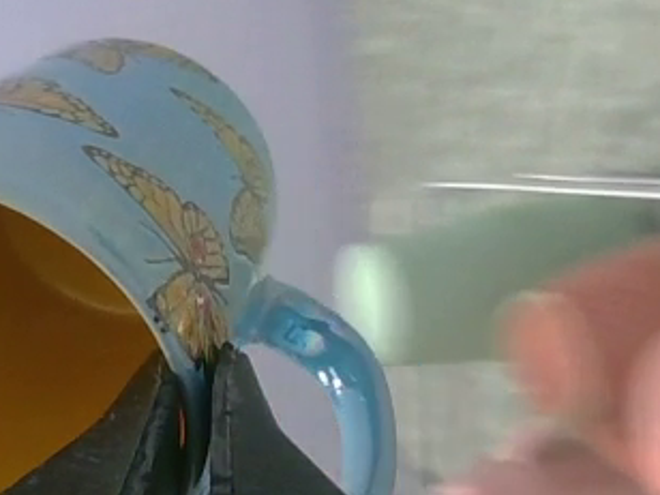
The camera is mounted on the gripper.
Prompt: distance camera point (x=48, y=86)
Options: 15.1 cm | 46.4 cm | 8.7 cm | 26.5 cm
Response: 15.1 cm

Prompt: how far away is point (x=358, y=54) from the camera in this shot
Options: 49.5 cm | 81.7 cm
Response: 81.7 cm

Prompt: From this vantage point, how far off is point (x=273, y=18)?
Options: 86.9 cm | 19.6 cm | 41.3 cm | 182.8 cm
Response: 86.9 cm

Prompt: From where this photo was taken, how far away is point (x=281, y=138)?
Options: 88.4 cm | 127.1 cm | 61.4 cm
Response: 88.4 cm

Prompt: What's the range from the camera to point (x=517, y=24)?
Options: 79.8 cm | 56.9 cm
Response: 56.9 cm

Prompt: Distance from point (x=358, y=54) to point (x=463, y=388)?
Options: 9.6 cm | 61.4 cm | 33.1 cm | 17.8 cm
Response: 33.1 cm

Prompt: What's the spatial distance between point (x=281, y=138) and point (x=61, y=230)?
Options: 77.3 cm | 38.0 cm
Response: 77.3 cm

